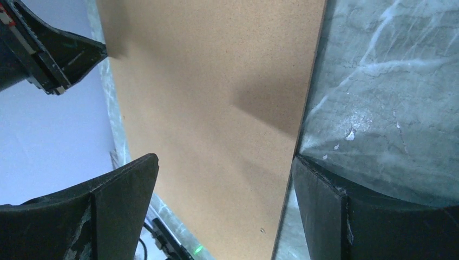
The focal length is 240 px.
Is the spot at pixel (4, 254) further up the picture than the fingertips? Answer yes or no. no
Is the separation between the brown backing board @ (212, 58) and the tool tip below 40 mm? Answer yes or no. no
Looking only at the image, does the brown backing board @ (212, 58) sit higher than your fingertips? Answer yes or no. yes
